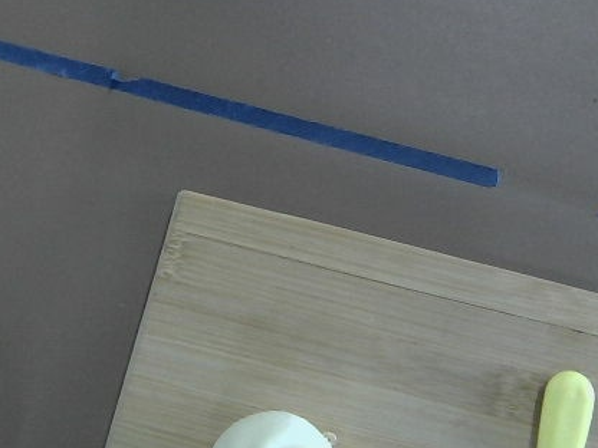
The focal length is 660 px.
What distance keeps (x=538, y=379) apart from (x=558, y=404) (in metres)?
0.014

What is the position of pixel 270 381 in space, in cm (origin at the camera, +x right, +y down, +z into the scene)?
(-1.3, 7.1, 30.4)

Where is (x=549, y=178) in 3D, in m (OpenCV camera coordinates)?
(0.124, -0.022, 0.326)

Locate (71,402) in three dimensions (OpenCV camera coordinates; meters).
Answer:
(-0.107, 0.084, 0.319)

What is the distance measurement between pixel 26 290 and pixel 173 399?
0.090m

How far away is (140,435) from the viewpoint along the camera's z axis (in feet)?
0.994

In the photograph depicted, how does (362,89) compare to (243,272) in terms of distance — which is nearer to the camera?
(243,272)

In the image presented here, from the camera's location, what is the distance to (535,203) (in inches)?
12.81

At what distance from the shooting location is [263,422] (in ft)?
0.926

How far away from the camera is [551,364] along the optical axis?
30.3 cm

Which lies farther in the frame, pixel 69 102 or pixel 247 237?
pixel 69 102

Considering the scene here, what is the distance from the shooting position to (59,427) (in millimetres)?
318

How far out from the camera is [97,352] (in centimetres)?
32.1

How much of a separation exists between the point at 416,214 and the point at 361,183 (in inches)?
1.22

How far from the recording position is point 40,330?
0.322 metres

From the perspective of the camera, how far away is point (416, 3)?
0.335m

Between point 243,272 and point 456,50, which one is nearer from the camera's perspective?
point 243,272

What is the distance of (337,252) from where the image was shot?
310 millimetres

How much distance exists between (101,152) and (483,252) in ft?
0.637

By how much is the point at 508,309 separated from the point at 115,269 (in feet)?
0.612

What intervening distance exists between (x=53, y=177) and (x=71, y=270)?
0.154 feet
